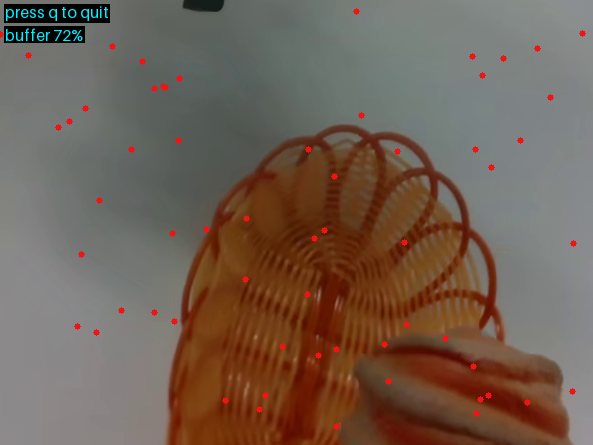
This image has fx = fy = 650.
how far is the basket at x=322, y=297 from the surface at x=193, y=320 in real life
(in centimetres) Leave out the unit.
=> 6.6
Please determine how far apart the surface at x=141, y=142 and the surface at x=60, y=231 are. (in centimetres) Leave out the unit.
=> 5.4
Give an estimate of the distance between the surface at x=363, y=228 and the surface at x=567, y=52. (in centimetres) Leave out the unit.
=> 19.5
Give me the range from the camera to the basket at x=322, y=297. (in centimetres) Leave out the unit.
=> 28.5
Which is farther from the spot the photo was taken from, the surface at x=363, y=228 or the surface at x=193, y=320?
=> surface at x=363, y=228
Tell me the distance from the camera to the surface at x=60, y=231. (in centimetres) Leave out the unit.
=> 27.6
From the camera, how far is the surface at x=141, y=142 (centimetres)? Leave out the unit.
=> 29.9
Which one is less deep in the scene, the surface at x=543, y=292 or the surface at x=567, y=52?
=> surface at x=543, y=292
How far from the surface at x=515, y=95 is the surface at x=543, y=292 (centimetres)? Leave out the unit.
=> 11.4
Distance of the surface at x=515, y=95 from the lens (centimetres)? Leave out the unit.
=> 37.6
